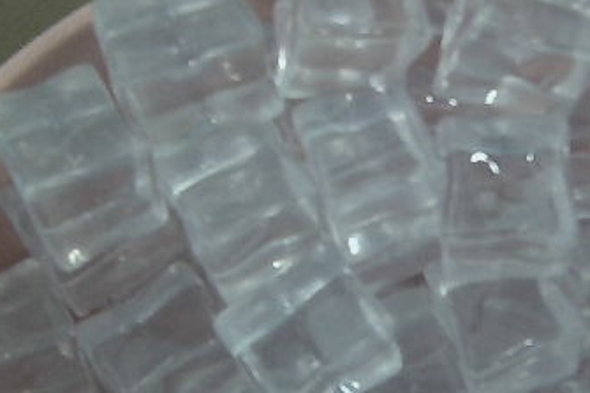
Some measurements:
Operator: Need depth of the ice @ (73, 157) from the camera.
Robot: 0.140 metres
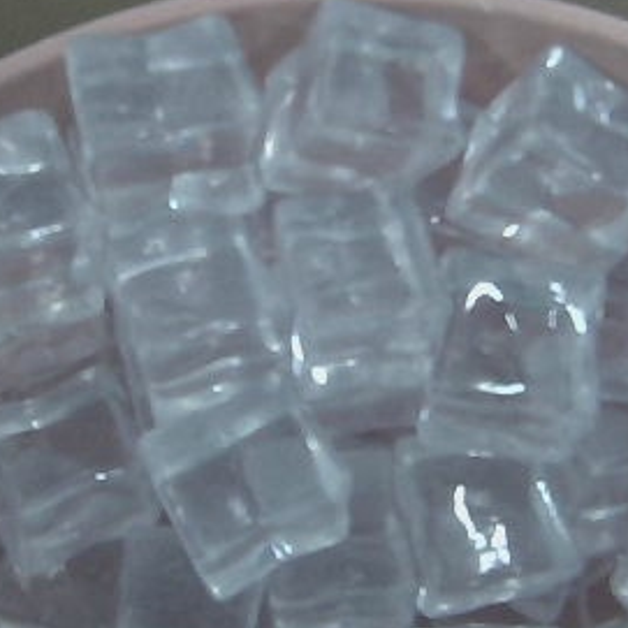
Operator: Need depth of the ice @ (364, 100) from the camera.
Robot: 0.148 metres
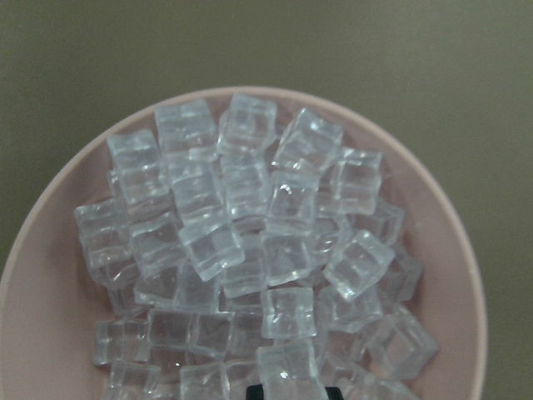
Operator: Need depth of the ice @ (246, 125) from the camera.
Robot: 0.176 metres
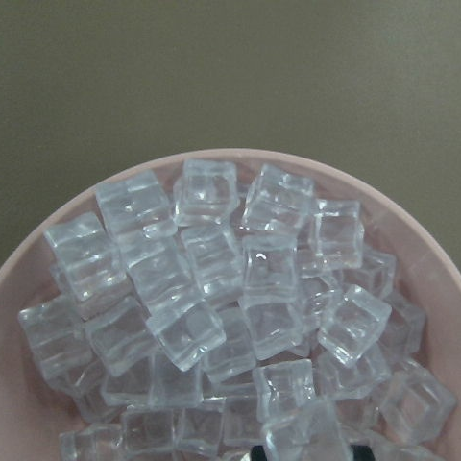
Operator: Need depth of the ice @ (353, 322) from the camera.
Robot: 0.203 metres
